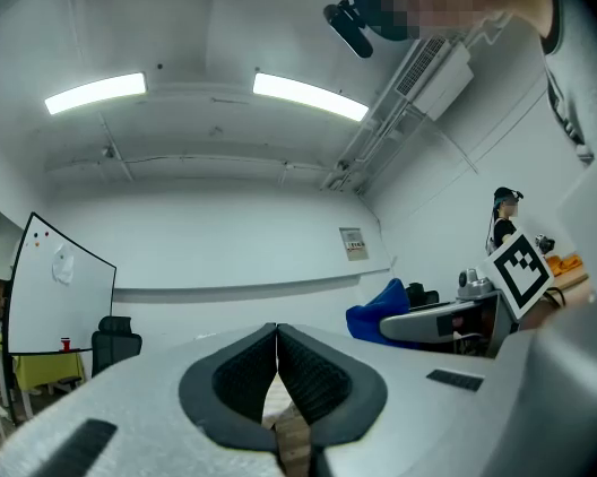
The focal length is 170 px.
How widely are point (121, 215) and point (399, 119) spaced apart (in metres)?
4.081

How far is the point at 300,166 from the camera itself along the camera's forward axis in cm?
229.9

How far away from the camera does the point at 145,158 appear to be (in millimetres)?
1495

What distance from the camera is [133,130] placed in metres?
1.347

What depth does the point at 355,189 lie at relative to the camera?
10.651ft

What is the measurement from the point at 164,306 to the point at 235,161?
209.5cm

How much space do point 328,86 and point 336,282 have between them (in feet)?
8.238

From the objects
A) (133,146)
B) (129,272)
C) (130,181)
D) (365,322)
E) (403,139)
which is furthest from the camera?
(403,139)

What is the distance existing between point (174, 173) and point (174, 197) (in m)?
0.397

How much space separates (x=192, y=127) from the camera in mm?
1673

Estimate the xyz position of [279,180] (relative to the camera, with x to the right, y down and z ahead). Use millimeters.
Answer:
(-277, -909, 2550)

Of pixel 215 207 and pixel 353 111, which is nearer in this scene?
pixel 353 111

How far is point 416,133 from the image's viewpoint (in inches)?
84.03

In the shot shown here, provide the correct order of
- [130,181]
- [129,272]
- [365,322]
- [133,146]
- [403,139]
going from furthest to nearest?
[403,139] > [130,181] > [133,146] > [129,272] > [365,322]

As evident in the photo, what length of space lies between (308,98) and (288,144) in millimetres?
996

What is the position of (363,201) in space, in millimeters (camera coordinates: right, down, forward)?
(1266, -706, 3210)

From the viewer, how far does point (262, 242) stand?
2.099m

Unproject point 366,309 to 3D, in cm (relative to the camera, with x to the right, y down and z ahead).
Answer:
(8.2, 8.3, 18.9)

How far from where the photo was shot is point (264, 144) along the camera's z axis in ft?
7.244

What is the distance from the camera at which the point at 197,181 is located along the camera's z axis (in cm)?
215.8

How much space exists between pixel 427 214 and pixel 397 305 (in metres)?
2.635

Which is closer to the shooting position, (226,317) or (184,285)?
(184,285)

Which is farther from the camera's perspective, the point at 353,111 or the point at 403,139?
the point at 403,139
